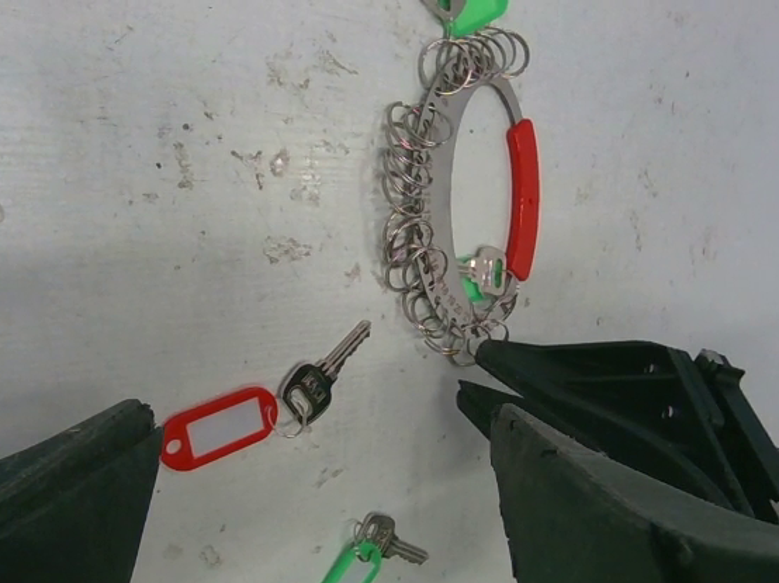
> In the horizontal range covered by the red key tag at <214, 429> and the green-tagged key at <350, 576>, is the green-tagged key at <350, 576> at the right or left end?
Right.
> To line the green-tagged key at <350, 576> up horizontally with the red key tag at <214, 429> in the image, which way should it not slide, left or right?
Right.
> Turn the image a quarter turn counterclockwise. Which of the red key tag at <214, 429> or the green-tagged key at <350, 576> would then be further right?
The green-tagged key.
